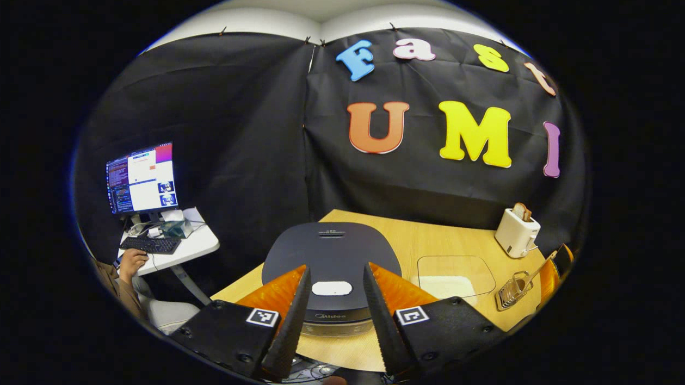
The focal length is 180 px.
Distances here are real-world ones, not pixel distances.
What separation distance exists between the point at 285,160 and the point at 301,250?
761 mm

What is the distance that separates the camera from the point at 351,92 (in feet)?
2.423

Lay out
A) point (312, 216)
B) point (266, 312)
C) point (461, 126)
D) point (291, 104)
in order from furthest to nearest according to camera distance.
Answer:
point (312, 216) > point (291, 104) > point (461, 126) > point (266, 312)

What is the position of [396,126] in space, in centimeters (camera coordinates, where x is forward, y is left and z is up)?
(66.8, -23.2, 31.9)

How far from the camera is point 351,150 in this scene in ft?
2.619

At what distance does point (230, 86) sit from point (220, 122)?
0.707 feet

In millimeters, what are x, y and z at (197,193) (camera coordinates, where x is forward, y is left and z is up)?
(637, 718, -5)

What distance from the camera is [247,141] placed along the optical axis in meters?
0.738

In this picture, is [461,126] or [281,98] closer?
[461,126]

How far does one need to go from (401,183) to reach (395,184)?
29 millimetres

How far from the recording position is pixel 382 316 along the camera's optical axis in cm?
6.7

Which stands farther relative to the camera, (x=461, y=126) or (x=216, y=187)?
(x=216, y=187)

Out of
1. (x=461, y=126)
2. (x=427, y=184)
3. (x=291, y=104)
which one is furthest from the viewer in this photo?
(x=291, y=104)

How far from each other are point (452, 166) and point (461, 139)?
12.9 centimetres

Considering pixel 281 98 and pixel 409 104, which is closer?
pixel 409 104

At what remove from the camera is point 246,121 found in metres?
0.694

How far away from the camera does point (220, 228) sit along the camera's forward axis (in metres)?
0.754

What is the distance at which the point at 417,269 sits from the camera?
1.351 feet

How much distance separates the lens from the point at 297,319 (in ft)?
0.232

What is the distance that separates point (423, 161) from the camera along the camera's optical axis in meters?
0.641

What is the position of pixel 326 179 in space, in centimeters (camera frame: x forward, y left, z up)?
(91.6, 8.7, 7.8)

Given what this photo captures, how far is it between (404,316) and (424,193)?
2.249 feet

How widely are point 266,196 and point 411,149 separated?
780mm
